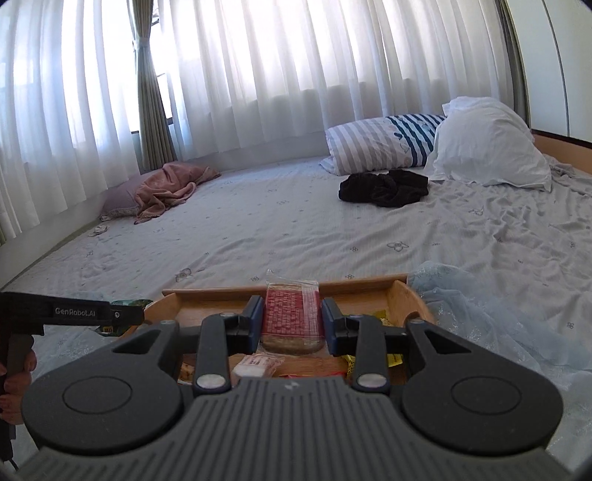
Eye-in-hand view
Input: How far does the camera sit from point (439, 106)? Answer in a sentence.
Output: Point (439, 106) has a depth from the camera of 1.30 m.
Input: please estimate depth for point (247, 151)
Answer in a sentence.
Output: From the viewpoint of this photo, point (247, 151) is 1.62 m away.
Input: Which has the larger depth value, point (119, 157) or the red wafer pack at (291, 318)? Answer in a sentence.
Output: When point (119, 157) and the red wafer pack at (291, 318) are compared by camera distance, the farther is point (119, 157).
Input: Compute the depth of point (295, 59) in camera coordinates. Answer in a sentence.
Output: Point (295, 59) has a depth from the camera of 1.35 m.
Input: the camera and point (367, 122) more than 2 m apart? Return a boolean.
Output: False
Input: How far are point (247, 151) and the red wafer pack at (291, 318) from each other? Answer in a sentence.
Output: From point (247, 151) to the red wafer pack at (291, 318) it is 1.61 m.
Input: Between point (439, 106) and point (119, 157), how far is it? Answer in a sentence.
Output: The vector from point (119, 157) to point (439, 106) has a length of 1.82 m.
Input: What's the range from the camera to point (292, 34)? Answer in a sentence.
Output: Seen from the camera, point (292, 34) lies at a depth of 1.28 m.
